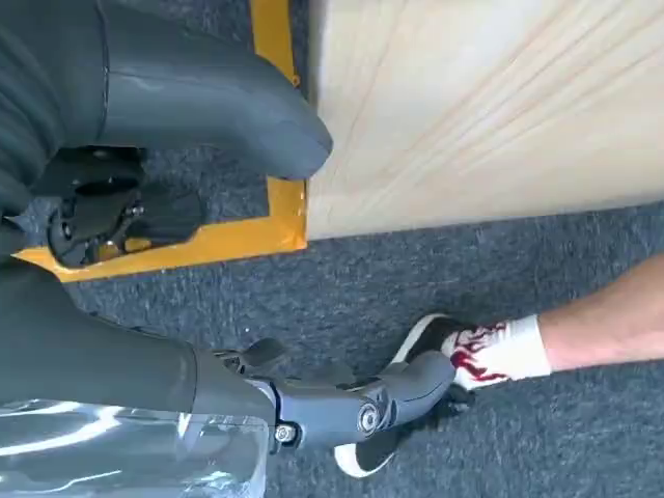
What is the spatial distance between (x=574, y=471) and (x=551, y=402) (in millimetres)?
115

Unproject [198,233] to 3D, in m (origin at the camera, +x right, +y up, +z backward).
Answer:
(-0.200, 0.023, -0.675)

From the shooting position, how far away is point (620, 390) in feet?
2.262

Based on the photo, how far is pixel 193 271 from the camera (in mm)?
675

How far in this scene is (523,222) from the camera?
68.9 cm

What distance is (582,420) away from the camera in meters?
0.689

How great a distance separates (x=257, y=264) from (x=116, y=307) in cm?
22.0

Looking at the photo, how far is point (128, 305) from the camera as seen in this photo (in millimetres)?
670

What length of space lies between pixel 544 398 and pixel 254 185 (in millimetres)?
554

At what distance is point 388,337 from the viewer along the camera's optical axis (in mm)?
686

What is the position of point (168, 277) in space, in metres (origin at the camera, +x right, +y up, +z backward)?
(-0.245, -0.043, -0.673)

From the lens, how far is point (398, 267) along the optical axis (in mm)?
687

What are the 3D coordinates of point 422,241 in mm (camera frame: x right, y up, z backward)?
(139, 12, -688)

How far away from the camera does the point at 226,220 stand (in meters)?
0.677

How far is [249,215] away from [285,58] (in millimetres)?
243

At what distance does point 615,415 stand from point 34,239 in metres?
0.928

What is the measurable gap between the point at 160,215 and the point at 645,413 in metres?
0.805

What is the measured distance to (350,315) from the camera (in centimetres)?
68.4
